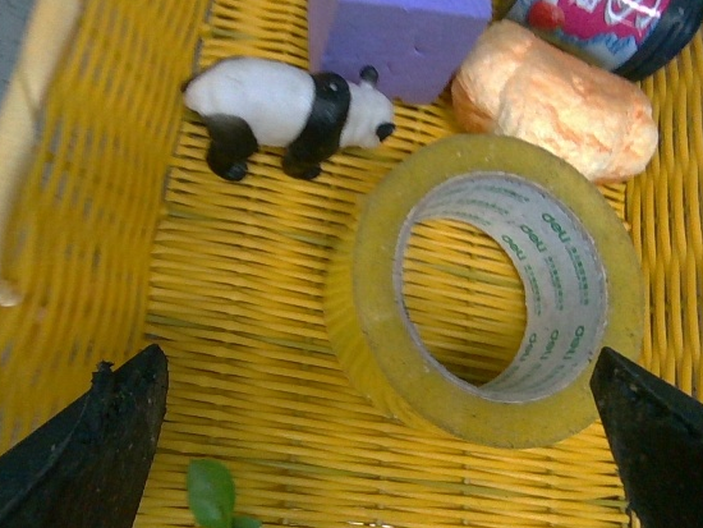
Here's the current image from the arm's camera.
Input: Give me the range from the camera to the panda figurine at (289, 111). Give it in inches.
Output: 7.1
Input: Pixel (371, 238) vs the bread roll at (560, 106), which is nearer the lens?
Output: pixel (371, 238)
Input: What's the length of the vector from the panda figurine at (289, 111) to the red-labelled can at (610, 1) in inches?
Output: 6.2
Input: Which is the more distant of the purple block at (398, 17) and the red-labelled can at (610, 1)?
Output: red-labelled can
